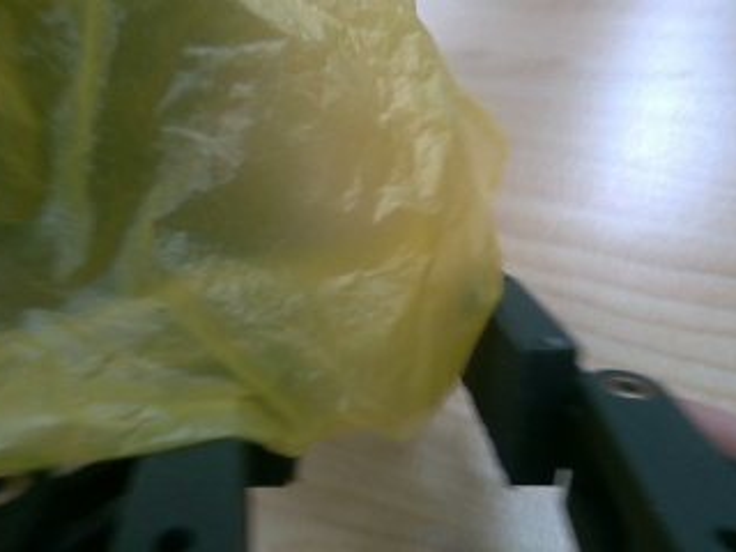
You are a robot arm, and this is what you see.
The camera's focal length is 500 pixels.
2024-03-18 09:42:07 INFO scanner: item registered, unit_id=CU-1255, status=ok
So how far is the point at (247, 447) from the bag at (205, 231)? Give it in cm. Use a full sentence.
A straight line from the point at (247, 447) to the bag at (205, 231) would be 3.0 cm long.
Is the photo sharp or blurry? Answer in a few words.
Somewhat blurry and soft
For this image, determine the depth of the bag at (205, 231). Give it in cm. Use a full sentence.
Along the camera's viewing axis, the bag at (205, 231) is 6.9 cm out.
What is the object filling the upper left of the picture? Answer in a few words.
A thin, crinkled plastic bag
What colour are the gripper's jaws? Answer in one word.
Black
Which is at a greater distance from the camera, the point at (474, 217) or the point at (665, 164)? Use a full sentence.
Comparing the point at (665, 164) and the point at (474, 217), the more distant object is the point at (665, 164).
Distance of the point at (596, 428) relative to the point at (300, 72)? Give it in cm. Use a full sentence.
The 3D distance between the point at (300, 72) and the point at (596, 428) comes to 6.3 cm.
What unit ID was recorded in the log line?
The unit ID recorded was CU-1255.
